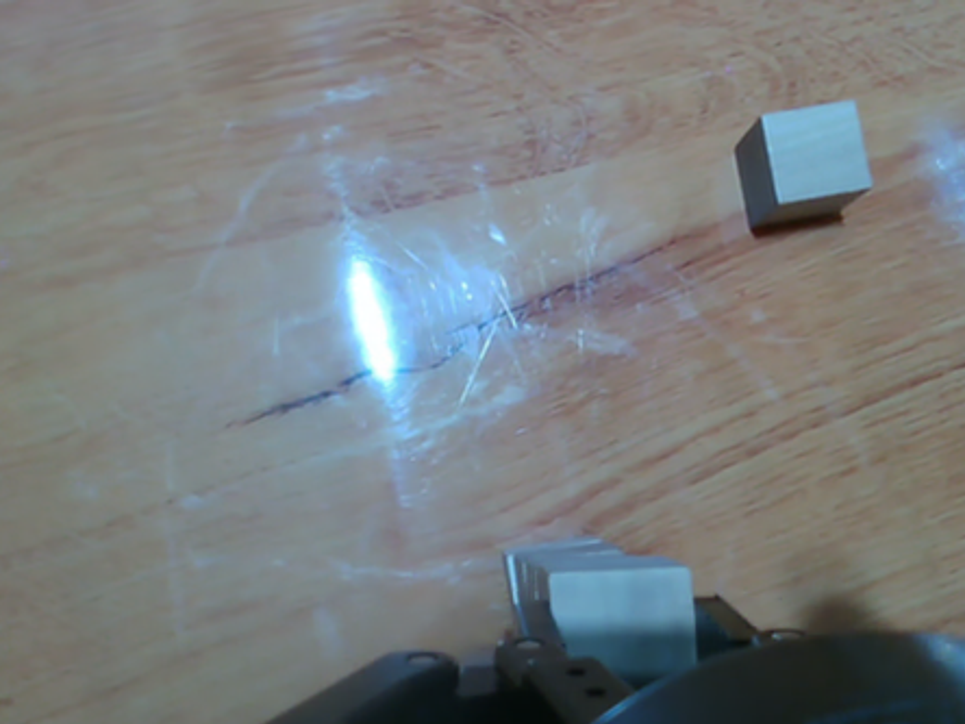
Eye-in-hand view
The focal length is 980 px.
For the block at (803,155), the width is 4.0 centimetres.
